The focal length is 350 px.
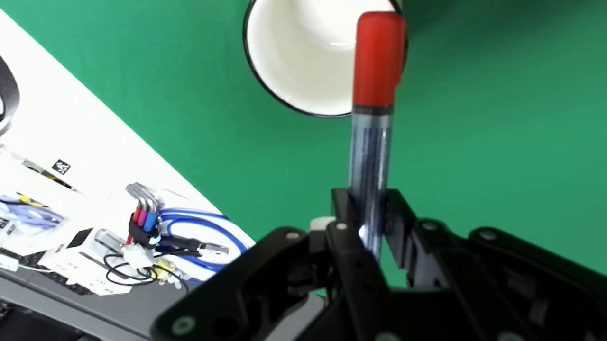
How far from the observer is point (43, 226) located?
0.65 meters

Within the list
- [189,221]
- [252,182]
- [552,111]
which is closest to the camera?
[552,111]

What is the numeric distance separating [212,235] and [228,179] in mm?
226

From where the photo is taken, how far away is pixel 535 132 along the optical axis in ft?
1.02

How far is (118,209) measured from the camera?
0.64 metres

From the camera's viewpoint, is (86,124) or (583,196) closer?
(583,196)

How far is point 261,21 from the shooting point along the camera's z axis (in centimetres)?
19.7

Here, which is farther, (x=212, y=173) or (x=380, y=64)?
(x=212, y=173)

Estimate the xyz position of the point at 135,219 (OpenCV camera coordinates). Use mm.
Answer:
(-299, 84, 615)

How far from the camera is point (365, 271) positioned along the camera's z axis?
3.74 inches

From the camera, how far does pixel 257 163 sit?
0.42 metres

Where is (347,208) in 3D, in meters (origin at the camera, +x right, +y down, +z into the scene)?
(0.018, 0.015, 0.146)

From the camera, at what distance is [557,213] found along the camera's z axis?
381 millimetres

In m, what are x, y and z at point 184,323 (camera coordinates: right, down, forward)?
(-0.028, 0.036, 0.082)

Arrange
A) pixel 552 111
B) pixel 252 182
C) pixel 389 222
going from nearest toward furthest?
pixel 389 222 → pixel 552 111 → pixel 252 182

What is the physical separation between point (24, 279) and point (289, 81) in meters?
1.44

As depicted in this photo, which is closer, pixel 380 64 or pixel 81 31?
pixel 380 64

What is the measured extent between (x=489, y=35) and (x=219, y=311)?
0.27 m

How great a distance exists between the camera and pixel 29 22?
34.1 centimetres

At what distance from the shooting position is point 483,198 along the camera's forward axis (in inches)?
15.23

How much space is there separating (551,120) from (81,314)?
1.58 meters

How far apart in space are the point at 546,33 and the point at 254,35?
0.21m

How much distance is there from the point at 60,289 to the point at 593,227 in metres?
1.53
